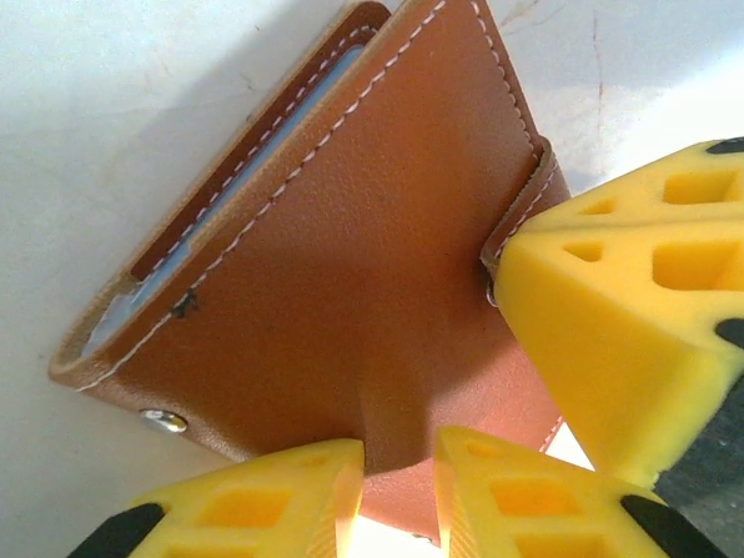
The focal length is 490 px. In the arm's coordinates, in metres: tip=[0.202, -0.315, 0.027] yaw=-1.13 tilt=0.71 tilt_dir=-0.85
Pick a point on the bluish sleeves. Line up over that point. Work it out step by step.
Bluish sleeves: at (332, 73)
Where the gripper would land: (389, 449)
Gap right in the image ≈ -0.006 m
Gap up in the image ≈ 0.067 m
Image right, in the arm's axes = (cos(yaw), sin(yaw)) = (cos(-1.13), sin(-1.13)) = (0.427, -0.904)
Image up, in the arm's axes = (-sin(yaw), cos(yaw)) = (0.904, 0.427)
Move = gap right × image right + gap up × image up = -0.006 × (0.427, -0.904) + 0.067 × (0.904, 0.427) = (0.058, 0.034) m
Target = tip + move = (0.202, -0.315) + (0.058, 0.034) = (0.260, -0.281) m
Distance to move = √(0.058² + 0.034²) = 0.067 m
Already lined up (within 0.02 m)? 0.067 ≥ 0.02, so no
